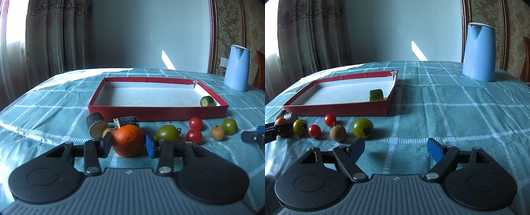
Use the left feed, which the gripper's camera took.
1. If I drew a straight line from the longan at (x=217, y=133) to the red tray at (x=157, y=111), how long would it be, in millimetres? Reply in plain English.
Straight-line distance, the longan at (x=217, y=133) to the red tray at (x=157, y=111): 117 millimetres.
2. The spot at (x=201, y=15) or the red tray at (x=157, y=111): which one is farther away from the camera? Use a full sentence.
Measured from the camera, the farther of the spot at (x=201, y=15) and the red tray at (x=157, y=111) is the spot at (x=201, y=15).
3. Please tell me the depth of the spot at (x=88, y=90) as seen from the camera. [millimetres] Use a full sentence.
The camera sees the spot at (x=88, y=90) at a depth of 371 millimetres.
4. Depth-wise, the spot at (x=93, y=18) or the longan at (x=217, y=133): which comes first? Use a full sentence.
Between the longan at (x=217, y=133) and the spot at (x=93, y=18), the nearer to the camera turns out to be the longan at (x=217, y=133).
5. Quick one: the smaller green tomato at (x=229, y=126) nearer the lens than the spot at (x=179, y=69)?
yes
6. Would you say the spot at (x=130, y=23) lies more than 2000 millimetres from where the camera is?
no
